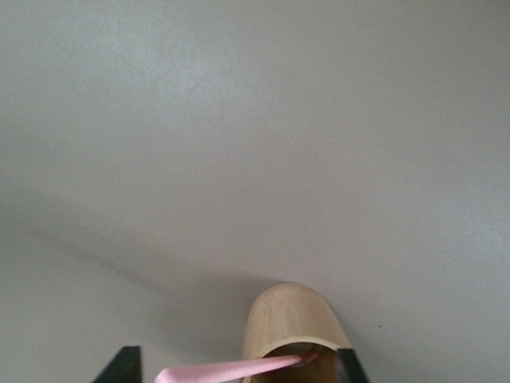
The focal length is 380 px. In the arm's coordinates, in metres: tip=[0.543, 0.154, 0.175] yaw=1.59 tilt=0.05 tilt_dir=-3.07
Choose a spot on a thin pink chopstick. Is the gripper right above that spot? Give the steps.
Thin pink chopstick: pixel (180, 378)
Spot straight below the gripper: (253, 276)
Error right in the image ~ -0.021 m
Error up in the image ~ 0.005 m (measured parallel to the ground, though from here the point appears below the landing spot)
Image right, in the arm's axes = (cos(yaw), sin(yaw)) = (cos(1.59), sin(1.59)) = (-0.019, 1.000)
Image up, in the arm's axes = (-sin(yaw), cos(yaw)) = (-1.000, -0.019)
Move = error right * image right + error up * image up = -0.021 * (-0.019, 1.000) + 0.005 * (-1.000, -0.019) = (-0.005, -0.021) m
Target = tip + move = (0.543, 0.154) + (-0.005, -0.021) = (0.538, 0.133) m
Length of the move = sqrt((-0.005)**2 + (-0.021)**2) = 0.022 m
Lined up (within 0.02 m)? 0.022 >= 0.02, so no
